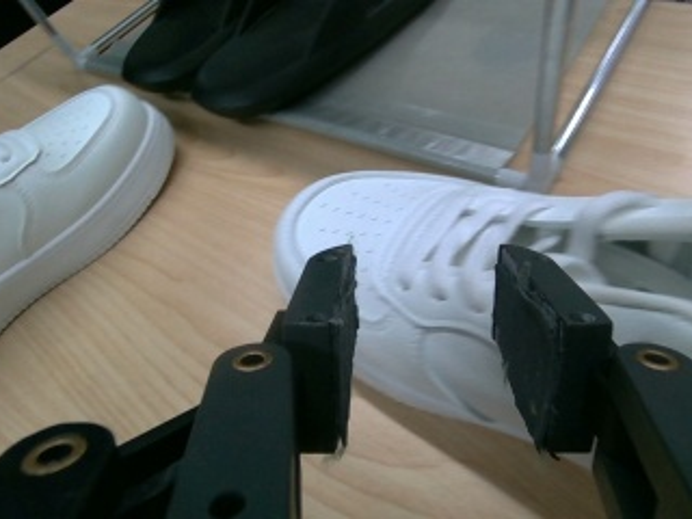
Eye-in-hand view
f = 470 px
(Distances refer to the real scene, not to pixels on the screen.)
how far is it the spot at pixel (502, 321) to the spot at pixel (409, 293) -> around 6.3 centimeters
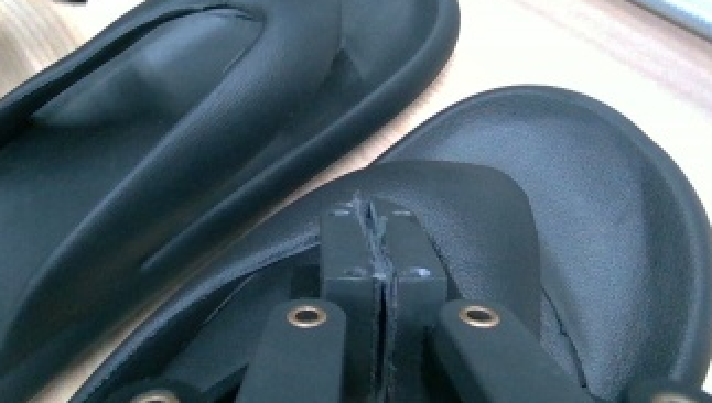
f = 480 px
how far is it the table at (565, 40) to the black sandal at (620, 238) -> around 10.1 centimeters
